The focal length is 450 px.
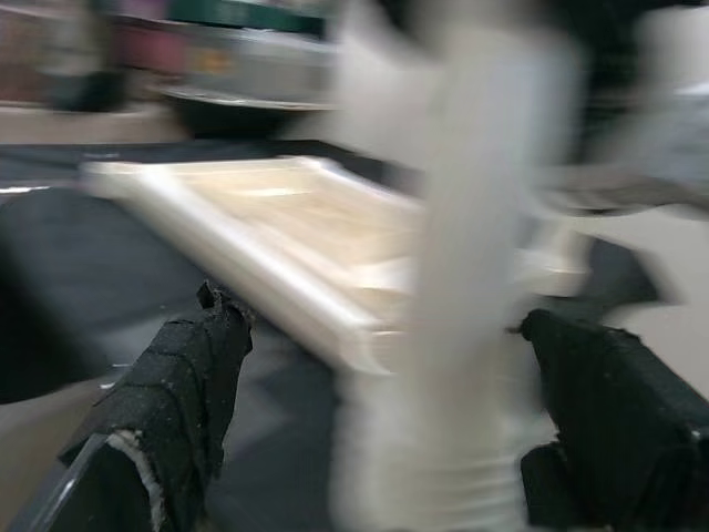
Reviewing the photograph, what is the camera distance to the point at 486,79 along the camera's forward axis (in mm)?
103

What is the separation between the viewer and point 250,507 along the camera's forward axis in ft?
0.740

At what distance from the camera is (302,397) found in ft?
0.985

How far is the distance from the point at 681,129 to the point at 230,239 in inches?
14.10

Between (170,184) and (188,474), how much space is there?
485 mm

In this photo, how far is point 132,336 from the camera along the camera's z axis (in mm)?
326

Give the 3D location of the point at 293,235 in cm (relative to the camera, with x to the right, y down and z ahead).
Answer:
(-6.8, -3.1, 47.7)

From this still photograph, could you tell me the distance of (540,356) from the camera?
0.314 feet

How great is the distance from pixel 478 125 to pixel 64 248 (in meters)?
0.434

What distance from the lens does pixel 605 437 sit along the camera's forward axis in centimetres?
7.4

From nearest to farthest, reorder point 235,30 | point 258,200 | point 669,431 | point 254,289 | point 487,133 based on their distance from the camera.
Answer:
1. point 669,431
2. point 487,133
3. point 254,289
4. point 258,200
5. point 235,30

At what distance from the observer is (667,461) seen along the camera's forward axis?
0.200ft

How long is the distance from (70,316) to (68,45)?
0.870 m

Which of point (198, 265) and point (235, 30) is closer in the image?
point (198, 265)

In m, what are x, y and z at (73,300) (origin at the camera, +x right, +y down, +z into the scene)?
(-0.221, 0.028, 0.350)

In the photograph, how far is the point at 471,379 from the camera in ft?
0.348

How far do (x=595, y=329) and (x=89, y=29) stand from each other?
1.209m

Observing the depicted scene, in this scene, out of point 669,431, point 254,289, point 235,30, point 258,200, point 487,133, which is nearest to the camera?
point 669,431

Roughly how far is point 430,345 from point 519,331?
21 mm

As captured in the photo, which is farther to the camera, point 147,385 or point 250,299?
point 250,299

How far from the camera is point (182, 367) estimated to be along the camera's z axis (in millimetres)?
70

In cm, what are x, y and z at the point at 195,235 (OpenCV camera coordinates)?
(-16.4, -3.0, 45.6)

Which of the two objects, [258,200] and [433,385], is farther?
[258,200]
